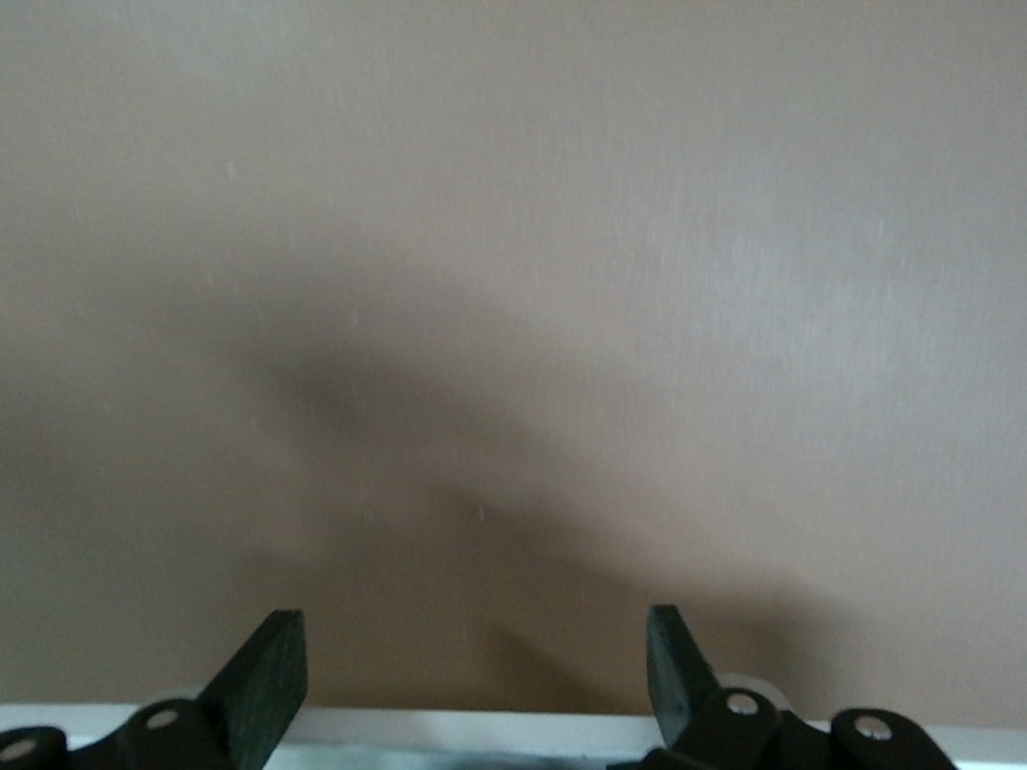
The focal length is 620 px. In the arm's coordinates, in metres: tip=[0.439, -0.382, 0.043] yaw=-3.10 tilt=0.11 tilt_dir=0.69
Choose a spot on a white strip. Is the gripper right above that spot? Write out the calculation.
White strip: at (482, 732)
Going straight down, the gripper lands at: (501, 551)
Error right in the picture ≈ 0.005 m, ignoring height (the point only appears left of the landing spot because of the viewpoint)
Error up in the picture ≈ -0.011 m
Picture right, in the arm's axes = (cos(yaw), sin(yaw)) = (cos(-3.10), sin(-3.10)) = (-0.999, -0.042)
Picture up, in the arm's axes = (-sin(yaw), cos(yaw)) = (0.042, -0.999)
Move = error right × picture right + error up × picture up = 0.005 × (-0.999, -0.042) + (-0.011) × (0.042, -0.999) = (-0.005, 0.011) m
New position = tip + move = (0.439, -0.382) + (-0.005, 0.011) = (0.434, -0.371) m
Distance to move = √((-0.005)² + 0.011²) = 0.012 m
Lined up (within 0.02 m)? 0.012 < 0.02, so yes
